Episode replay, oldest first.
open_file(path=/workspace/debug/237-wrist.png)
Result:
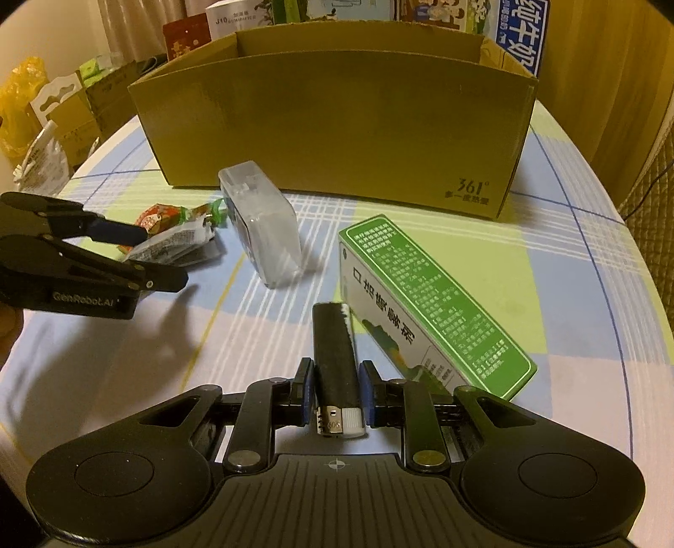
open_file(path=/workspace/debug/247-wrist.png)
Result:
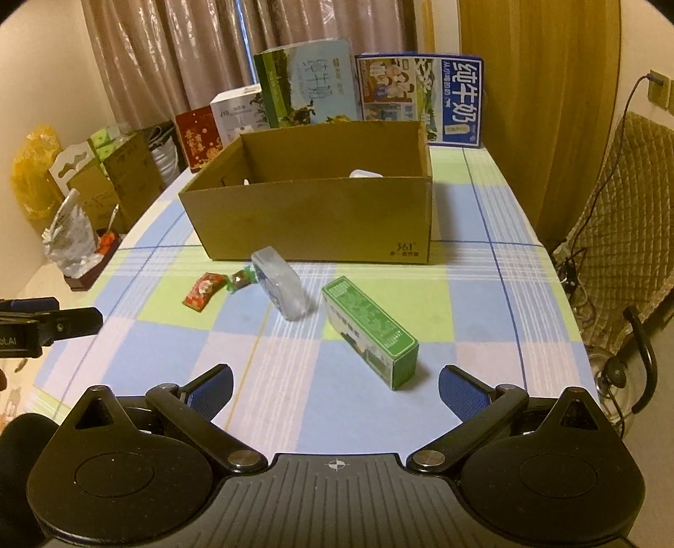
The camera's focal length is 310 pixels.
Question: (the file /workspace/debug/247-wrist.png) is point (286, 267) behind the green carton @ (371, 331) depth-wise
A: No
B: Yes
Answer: B

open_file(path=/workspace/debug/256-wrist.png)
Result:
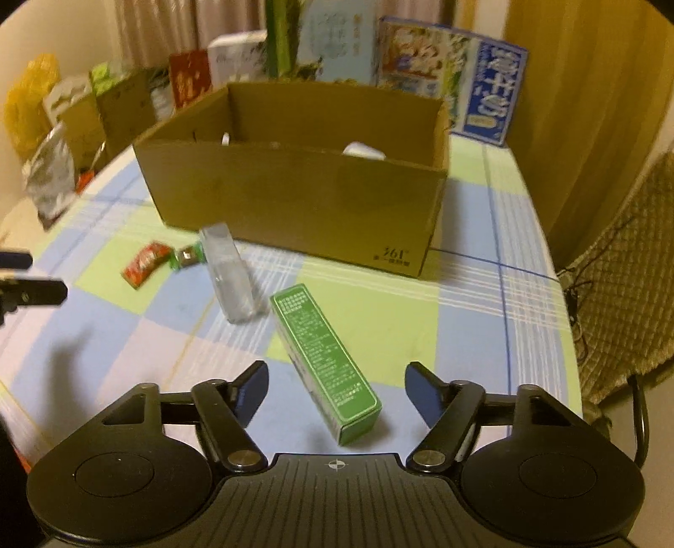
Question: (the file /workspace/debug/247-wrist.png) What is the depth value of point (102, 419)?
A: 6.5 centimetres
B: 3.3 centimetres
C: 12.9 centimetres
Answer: A

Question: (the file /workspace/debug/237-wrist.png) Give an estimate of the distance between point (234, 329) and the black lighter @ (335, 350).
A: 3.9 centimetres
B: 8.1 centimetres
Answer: B

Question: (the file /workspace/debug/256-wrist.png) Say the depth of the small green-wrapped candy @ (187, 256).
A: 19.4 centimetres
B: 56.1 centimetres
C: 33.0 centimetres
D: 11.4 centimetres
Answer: C

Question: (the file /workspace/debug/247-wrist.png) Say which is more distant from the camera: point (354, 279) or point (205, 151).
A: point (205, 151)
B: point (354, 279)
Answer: A

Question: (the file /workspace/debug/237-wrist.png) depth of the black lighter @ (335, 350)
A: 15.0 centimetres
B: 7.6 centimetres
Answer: A

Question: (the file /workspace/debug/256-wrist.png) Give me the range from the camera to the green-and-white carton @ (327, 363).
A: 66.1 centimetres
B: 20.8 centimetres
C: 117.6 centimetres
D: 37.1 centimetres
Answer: B

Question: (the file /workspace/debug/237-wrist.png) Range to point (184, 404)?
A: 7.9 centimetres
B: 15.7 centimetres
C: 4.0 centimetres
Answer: A

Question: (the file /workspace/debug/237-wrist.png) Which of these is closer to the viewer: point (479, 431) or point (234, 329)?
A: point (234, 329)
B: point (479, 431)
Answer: B

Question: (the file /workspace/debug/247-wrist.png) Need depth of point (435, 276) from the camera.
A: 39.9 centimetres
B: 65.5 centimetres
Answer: A

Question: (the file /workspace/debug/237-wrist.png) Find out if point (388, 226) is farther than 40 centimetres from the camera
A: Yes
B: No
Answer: B

